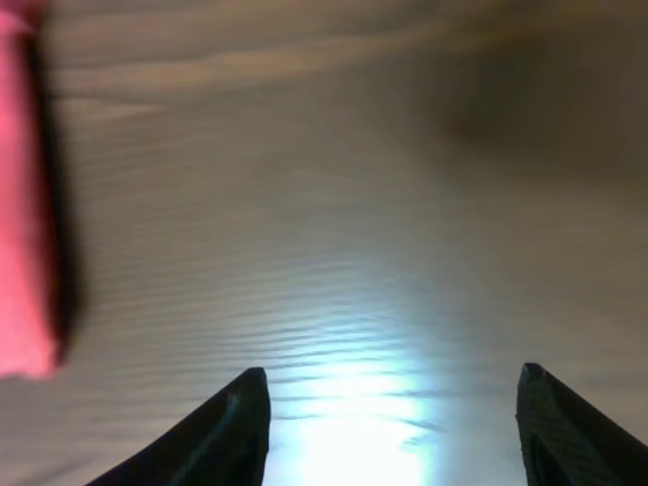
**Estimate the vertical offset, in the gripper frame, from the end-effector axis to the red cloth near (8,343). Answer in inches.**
Move 3.1 inches down.

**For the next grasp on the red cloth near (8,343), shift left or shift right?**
I'm going with left.

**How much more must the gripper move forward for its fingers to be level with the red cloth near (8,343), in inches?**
Approximately 4.7 inches.

